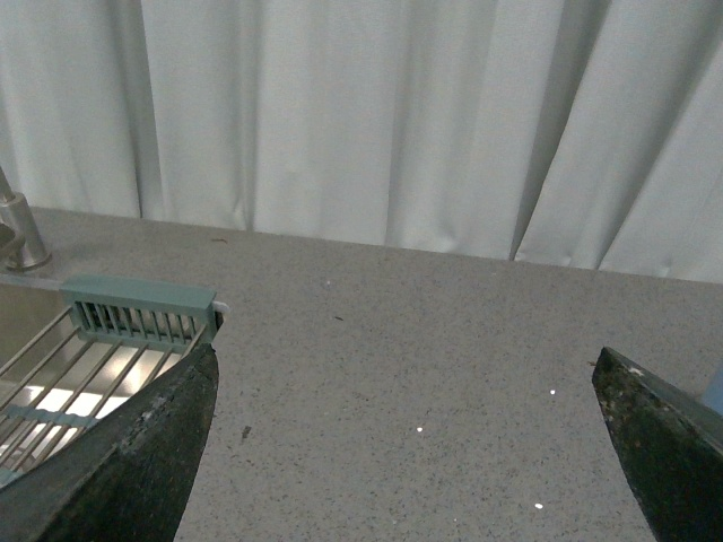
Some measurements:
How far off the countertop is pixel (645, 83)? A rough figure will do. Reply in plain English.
Pixel (645, 83) is 26 cm above the countertop.

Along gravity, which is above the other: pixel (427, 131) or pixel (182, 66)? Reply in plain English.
The one that's higher is pixel (182, 66).

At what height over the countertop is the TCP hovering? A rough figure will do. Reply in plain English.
The tool tip's height over the countertop is 27 cm.

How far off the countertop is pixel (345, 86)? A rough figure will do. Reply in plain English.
Pixel (345, 86) is 22 cm above the countertop.

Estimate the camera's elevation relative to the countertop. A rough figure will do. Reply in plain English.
The lens's height over the countertop is 34 cm.

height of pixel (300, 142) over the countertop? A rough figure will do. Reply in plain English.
Measured up from the countertop, pixel (300, 142) is at 15 cm.

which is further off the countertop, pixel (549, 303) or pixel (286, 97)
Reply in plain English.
Of pixel (549, 303) and pixel (286, 97), pixel (286, 97) is higher.

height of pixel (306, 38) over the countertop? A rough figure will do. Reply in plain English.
Pixel (306, 38) is 28 cm above the countertop.

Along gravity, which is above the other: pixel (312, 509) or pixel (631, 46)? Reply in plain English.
Of pixel (312, 509) and pixel (631, 46), pixel (631, 46) is higher.

